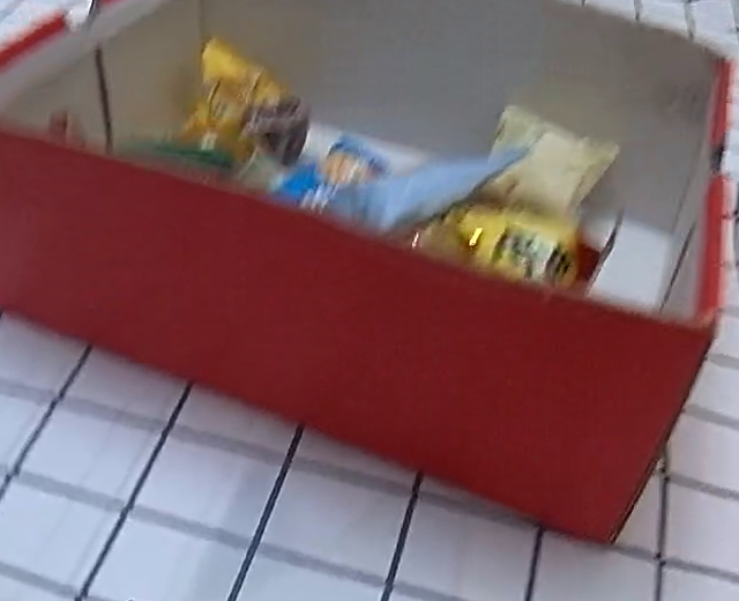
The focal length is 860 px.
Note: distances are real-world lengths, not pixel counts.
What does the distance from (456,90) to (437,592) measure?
264 millimetres

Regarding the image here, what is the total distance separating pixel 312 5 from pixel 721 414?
0.284m

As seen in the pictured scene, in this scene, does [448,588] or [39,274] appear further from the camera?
[39,274]

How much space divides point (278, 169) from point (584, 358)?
243 mm

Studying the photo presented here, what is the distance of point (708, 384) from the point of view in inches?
14.33

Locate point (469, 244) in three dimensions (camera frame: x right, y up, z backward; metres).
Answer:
(0.036, 0.021, -0.310)

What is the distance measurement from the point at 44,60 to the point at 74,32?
0.023 meters

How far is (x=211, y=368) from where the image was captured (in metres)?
0.320

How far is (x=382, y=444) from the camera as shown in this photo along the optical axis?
306 mm

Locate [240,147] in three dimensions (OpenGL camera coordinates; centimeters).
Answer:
(-6.2, 7.8, -42.6)

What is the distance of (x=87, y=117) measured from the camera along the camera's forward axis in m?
0.387

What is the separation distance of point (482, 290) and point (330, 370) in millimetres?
74

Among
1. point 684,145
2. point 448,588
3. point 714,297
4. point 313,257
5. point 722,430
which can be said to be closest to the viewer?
point 714,297

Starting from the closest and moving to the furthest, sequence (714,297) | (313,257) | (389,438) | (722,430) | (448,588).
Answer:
(714,297) → (313,257) → (448,588) → (389,438) → (722,430)

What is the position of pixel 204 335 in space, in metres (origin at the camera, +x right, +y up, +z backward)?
(-0.059, -0.012, -0.306)

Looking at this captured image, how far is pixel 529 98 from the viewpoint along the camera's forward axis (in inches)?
16.83

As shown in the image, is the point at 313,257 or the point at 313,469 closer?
the point at 313,257

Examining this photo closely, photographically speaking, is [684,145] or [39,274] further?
[684,145]

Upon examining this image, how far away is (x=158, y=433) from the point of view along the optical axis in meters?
0.315

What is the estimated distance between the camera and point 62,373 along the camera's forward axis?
333 mm

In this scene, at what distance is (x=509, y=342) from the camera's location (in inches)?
9.72

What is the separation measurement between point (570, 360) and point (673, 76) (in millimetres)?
214

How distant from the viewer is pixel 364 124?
47.2cm
